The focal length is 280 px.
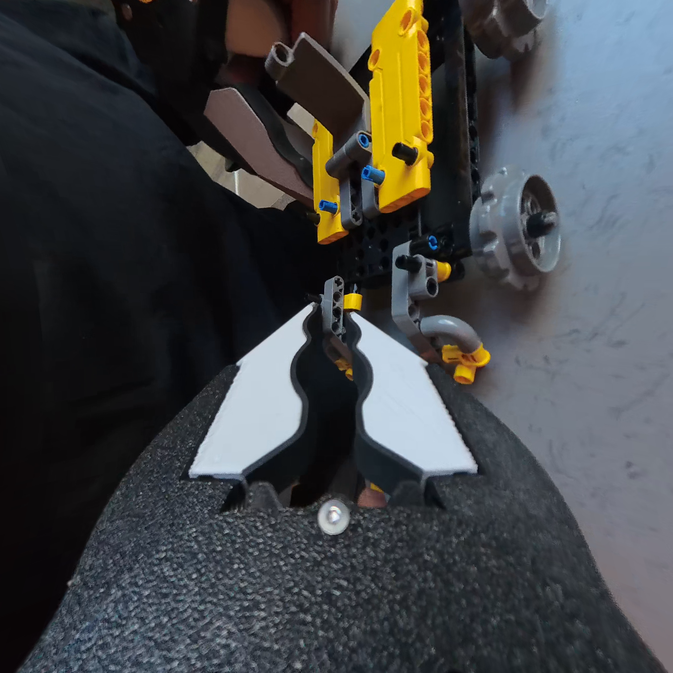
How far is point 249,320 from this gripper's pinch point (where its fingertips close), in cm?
11.7

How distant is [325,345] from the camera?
14.8 centimetres

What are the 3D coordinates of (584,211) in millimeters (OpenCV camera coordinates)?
(84, -42, 96)

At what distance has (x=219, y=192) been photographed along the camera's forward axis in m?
0.25

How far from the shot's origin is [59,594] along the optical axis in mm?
157

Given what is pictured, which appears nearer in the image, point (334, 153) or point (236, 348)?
point (334, 153)

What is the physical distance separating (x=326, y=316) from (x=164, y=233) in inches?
5.69

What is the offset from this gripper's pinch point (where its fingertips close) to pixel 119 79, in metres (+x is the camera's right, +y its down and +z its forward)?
(-0.186, -0.206, 0.090)

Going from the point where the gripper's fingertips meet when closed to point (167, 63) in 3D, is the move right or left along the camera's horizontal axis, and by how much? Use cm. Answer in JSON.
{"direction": "left", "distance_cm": 8.9}

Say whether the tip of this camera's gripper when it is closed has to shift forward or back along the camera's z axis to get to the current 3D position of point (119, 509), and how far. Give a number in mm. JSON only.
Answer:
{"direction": "back", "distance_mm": 97}

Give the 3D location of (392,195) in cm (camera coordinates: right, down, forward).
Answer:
(2.2, -5.5, 10.9)

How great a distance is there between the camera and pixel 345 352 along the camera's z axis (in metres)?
0.14

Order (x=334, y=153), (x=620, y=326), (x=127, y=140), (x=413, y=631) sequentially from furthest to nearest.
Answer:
(x=127, y=140) > (x=334, y=153) > (x=620, y=326) > (x=413, y=631)

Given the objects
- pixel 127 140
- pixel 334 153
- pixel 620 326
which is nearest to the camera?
pixel 620 326

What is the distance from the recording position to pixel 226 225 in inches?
9.47

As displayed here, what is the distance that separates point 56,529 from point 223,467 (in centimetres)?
17.8

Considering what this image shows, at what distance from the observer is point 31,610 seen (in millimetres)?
151

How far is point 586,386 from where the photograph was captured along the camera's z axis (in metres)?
0.10

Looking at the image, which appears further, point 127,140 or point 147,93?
point 147,93

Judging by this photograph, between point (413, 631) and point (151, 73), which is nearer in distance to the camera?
point (413, 631)

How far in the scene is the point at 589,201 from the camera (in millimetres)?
95

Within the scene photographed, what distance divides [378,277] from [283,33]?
0.481 ft

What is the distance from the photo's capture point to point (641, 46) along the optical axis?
84 millimetres

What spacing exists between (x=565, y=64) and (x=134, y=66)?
33.5cm

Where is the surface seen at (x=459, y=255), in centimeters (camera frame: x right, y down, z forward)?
(4.6, -3.0, 10.4)

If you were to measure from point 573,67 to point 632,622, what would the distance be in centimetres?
18.3

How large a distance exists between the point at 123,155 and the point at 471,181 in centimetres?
22.9
